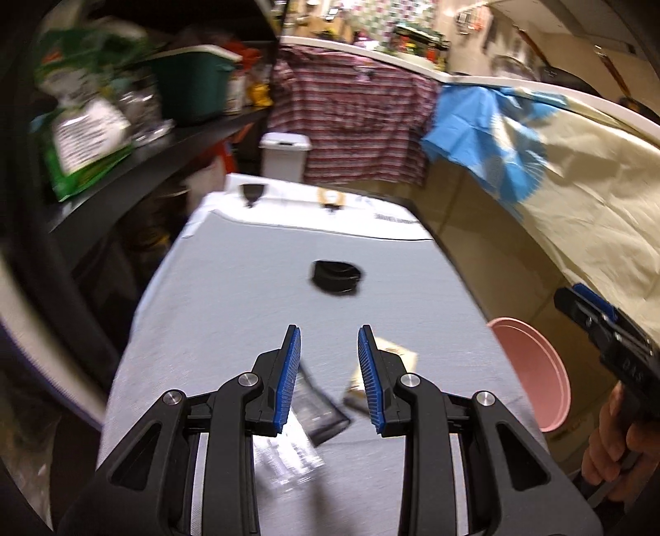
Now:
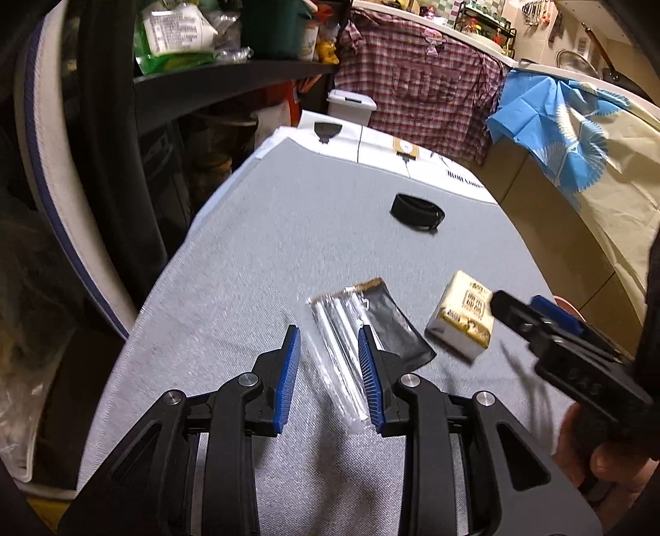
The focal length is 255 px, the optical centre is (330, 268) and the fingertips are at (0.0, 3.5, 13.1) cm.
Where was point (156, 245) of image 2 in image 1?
[105, 350]
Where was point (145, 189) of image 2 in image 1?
[81, 306]
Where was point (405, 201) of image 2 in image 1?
[322, 269]
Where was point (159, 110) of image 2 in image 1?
[82, 236]
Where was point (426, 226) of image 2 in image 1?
[346, 289]
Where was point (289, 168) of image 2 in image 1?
[213, 248]
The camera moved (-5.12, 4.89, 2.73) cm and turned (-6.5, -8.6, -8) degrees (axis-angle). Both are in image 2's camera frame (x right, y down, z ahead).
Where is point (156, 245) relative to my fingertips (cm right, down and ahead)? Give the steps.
In image 1: (105, 350)
Lens distortion: too large to triangulate
Depth ≈ 17.3 cm
Right of the camera ≈ -14.3 cm
Down from the camera ≈ -1.9 cm
Offset = (right, down, depth) - fingertips = (-14.3, -1.9, 17.3) - (0.0, 3.5, 13.1) = (-14.3, -5.4, 4.2) cm
Between the fingers? no
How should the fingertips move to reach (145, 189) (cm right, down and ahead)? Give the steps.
In image 1: (81, 306)
Lens distortion: too large to triangulate
Depth ≈ 14.0 cm
Right of the camera ≈ -13.3 cm
Down from the camera ≈ -5.7 cm
Offset = (right, down, depth) - fingertips = (-13.3, -5.7, 14.0) - (0.0, 3.5, 13.1) = (-13.3, -9.2, 0.9) cm
Between the fingers? no
